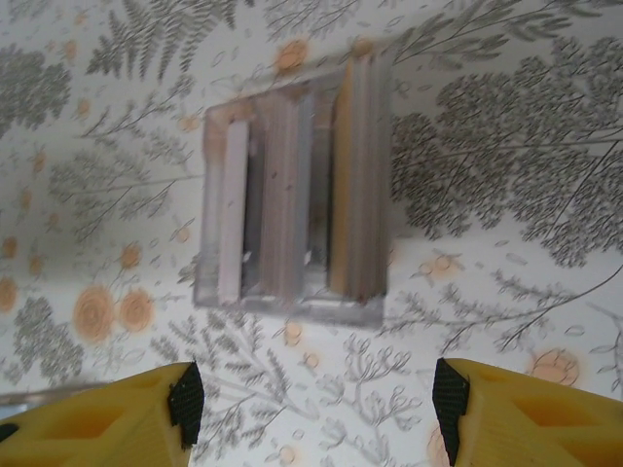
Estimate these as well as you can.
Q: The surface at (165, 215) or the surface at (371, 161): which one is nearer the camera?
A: the surface at (371, 161)
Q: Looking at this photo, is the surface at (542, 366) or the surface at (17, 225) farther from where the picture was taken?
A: the surface at (17, 225)
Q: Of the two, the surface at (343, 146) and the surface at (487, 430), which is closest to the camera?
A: the surface at (487, 430)
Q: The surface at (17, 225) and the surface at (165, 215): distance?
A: 163 millimeters
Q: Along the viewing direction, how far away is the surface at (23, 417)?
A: 65 millimeters
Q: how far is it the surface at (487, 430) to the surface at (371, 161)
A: 88 millimeters
